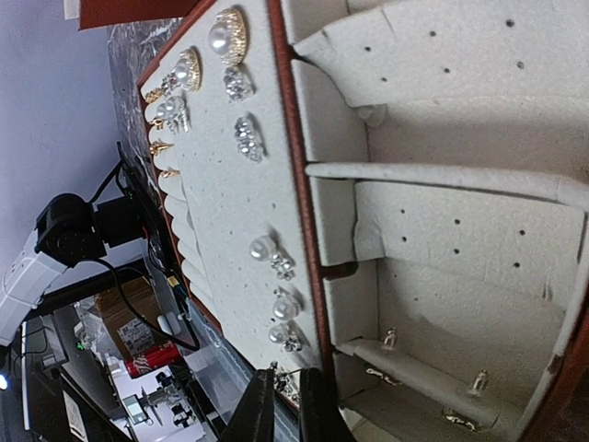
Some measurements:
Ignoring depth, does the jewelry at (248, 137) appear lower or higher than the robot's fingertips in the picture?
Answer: higher
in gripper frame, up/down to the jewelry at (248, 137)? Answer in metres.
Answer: up 0.074 m
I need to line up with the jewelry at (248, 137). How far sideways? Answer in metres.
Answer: left 0.009 m
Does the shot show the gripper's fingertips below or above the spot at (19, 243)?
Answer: below
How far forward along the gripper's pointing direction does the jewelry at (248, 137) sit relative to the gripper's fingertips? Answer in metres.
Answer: around 0.013 m
